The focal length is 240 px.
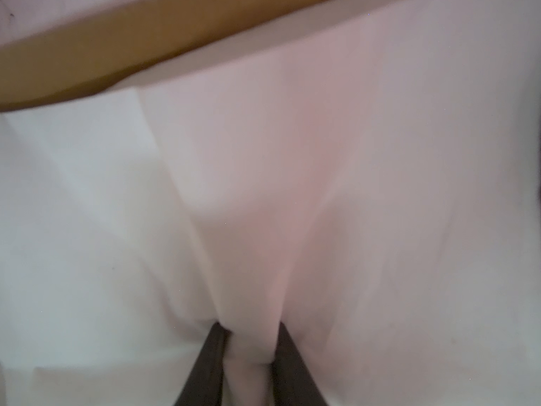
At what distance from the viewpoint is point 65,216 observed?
7.3 cm

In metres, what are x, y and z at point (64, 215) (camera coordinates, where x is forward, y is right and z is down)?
(0.073, -0.070, 0.004)

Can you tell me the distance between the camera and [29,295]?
75mm

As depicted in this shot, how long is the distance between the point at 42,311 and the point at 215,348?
0.064 m

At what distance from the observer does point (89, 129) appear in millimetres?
67

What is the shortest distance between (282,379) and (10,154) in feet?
0.347

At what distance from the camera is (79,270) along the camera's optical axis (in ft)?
0.254

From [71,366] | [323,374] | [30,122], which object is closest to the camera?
[30,122]

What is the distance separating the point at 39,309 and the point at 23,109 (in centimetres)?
6.4

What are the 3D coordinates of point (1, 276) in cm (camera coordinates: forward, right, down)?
(7.2, -9.2, 2.4)

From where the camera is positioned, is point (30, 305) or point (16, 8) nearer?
point (30, 305)

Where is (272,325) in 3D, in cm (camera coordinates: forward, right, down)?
(9.1, 0.0, 4.3)

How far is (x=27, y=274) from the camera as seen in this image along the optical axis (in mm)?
74

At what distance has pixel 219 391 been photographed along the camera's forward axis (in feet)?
0.231

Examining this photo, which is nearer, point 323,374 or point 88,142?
point 88,142

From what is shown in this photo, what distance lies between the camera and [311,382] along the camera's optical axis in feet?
0.221

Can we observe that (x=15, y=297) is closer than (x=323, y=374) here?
Yes

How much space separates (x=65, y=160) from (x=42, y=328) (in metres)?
0.059

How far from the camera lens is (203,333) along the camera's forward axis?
95 mm

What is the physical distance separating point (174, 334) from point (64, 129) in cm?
7.9

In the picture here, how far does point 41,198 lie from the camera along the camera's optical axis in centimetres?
7.1

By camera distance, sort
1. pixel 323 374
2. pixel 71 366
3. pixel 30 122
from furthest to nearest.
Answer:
pixel 323 374 > pixel 71 366 > pixel 30 122
